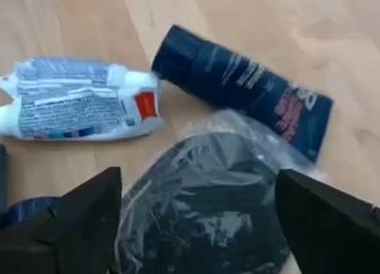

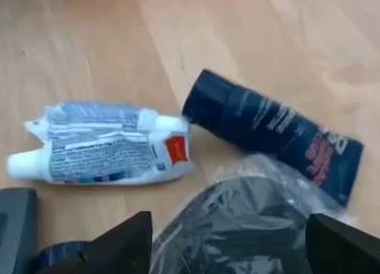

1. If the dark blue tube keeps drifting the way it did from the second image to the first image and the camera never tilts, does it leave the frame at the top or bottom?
Top
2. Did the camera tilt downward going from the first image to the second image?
No
